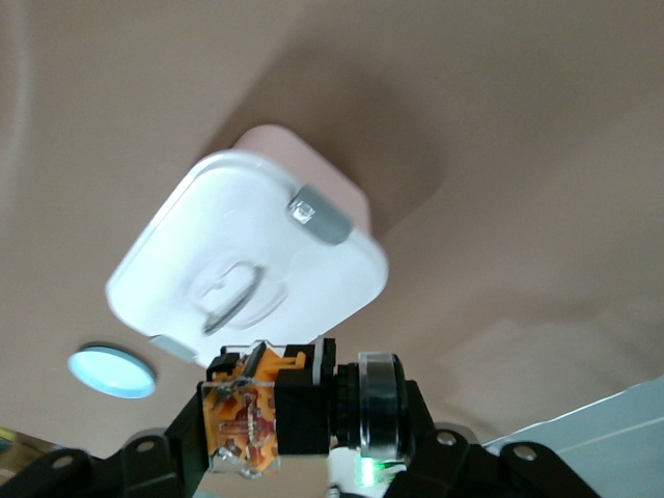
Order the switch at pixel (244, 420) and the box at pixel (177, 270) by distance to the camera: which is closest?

switch

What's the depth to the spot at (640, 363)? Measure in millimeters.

709

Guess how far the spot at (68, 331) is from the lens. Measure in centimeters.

82.7

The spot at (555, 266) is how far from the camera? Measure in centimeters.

58.6

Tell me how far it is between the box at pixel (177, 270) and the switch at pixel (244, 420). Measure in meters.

0.357

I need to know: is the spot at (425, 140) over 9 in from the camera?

Yes

